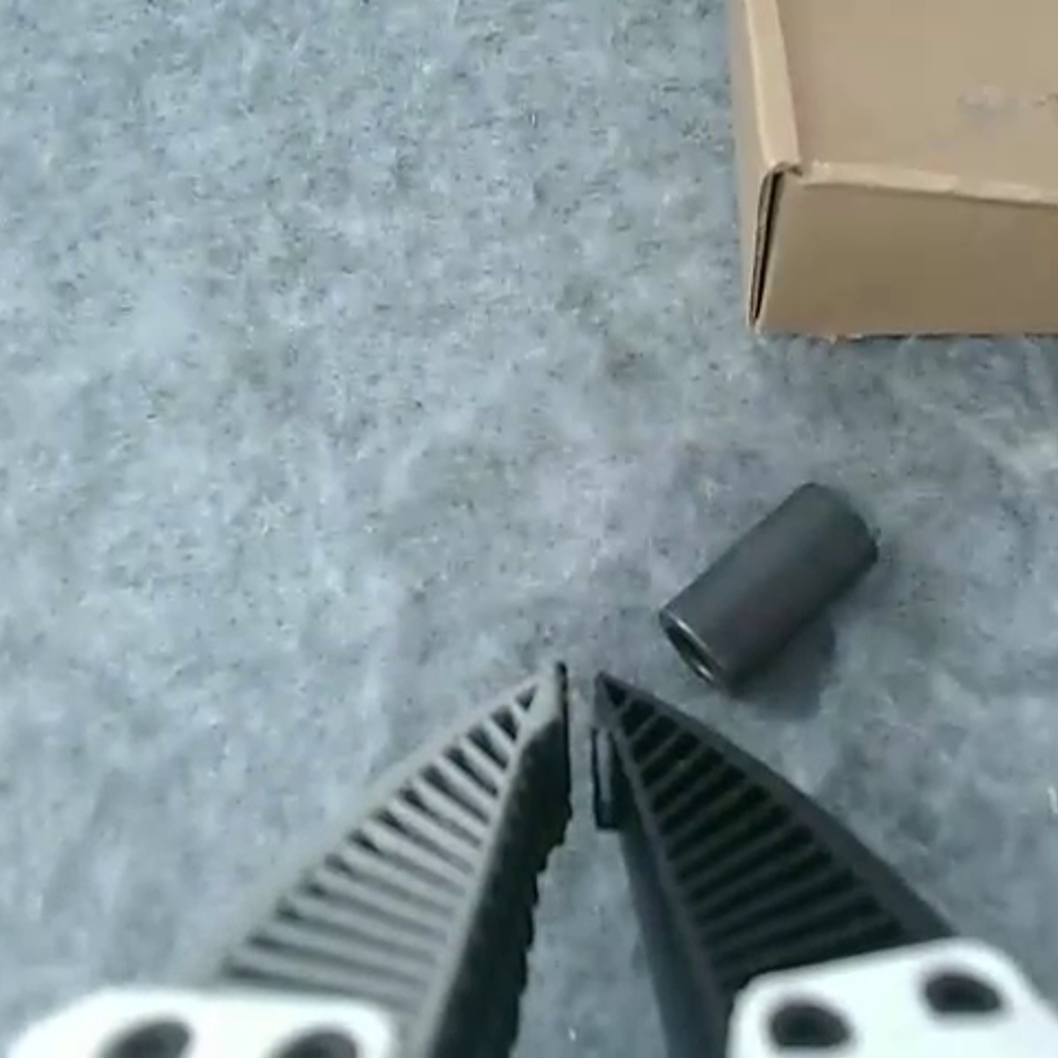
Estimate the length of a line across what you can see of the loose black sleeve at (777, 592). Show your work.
Actual span ≈ 1.7 cm
Endpoints: (732, 543), (807, 625)
Span in the image = √((807 - 732)² + (625 - 543)²) = 111 px
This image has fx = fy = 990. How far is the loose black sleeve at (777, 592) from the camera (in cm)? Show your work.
Distance from the camera = focal length · actual span / span in the image = 990 · 1.7 / 111 = 15.2 cm
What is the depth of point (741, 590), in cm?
15.3
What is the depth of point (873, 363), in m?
0.184
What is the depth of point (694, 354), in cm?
18.7
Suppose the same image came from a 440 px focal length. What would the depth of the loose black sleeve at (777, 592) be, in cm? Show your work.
Distance from the camera = focal length · actual span / span in the image = 440 · 1.7 / 111 = 6.7 cm
